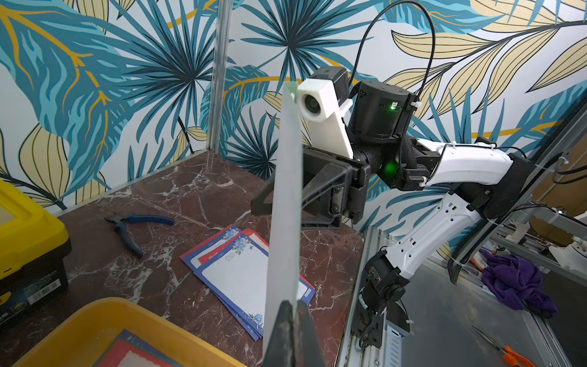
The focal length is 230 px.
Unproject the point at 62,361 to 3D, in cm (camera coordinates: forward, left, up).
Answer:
(35.8, 35.0, -25.3)

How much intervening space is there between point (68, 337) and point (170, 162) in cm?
59.7

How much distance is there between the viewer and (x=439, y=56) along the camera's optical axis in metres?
0.609

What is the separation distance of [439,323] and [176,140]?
0.979 m

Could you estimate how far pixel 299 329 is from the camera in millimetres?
77

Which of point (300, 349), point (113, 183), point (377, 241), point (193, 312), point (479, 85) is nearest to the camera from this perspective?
point (300, 349)

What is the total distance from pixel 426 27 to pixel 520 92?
0.907 ft

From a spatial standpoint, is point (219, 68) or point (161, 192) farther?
point (219, 68)

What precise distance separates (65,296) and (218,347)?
29.7 centimetres

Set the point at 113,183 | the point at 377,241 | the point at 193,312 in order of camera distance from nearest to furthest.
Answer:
the point at 193,312
the point at 113,183
the point at 377,241

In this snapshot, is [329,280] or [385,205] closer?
[329,280]

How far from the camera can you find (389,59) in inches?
25.72

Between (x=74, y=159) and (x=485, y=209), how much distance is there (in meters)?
0.926

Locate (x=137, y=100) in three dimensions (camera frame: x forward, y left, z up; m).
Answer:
(0.660, 0.446, 0.223)

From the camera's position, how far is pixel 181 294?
500mm

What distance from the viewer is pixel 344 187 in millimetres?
234

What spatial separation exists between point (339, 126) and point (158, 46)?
67.1 centimetres

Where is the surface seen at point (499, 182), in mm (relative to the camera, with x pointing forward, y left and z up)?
(421, -371, 1)

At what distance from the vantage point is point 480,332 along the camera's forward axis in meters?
0.634

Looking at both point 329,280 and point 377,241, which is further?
point 377,241

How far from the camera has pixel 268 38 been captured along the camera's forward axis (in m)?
0.769

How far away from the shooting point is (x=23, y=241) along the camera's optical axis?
33.5cm

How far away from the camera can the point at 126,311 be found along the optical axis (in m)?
0.398
